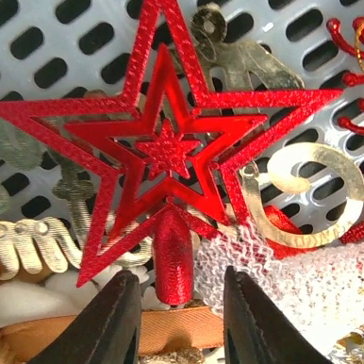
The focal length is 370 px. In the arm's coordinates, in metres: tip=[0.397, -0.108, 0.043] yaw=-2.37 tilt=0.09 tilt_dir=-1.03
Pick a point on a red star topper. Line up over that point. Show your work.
Red star topper: at (162, 145)
Spot straight below the gripper: (184, 275)
Gap right in the picture ~ -0.005 m
Gap up in the picture ~ 0.035 m
Picture right, in the arm's axes = (cos(yaw), sin(yaw)) = (cos(-2.37), sin(-2.37)) = (-0.717, -0.697)
Picture up, in the arm's axes = (-sin(yaw), cos(yaw)) = (0.697, -0.717)
Move = gap right * picture right + gap up * picture up = -0.005 * (-0.717, -0.697) + 0.035 * (0.697, -0.717) = (0.028, -0.022) m
Goal = tip + move = (0.397, -0.108) + (0.028, -0.022) = (0.425, -0.130) m
Length of the move = sqrt(0.028**2 + (-0.022)**2) = 0.036 m
Lined up before moving (within 0.02 m)? 0.036 >= 0.02, so no
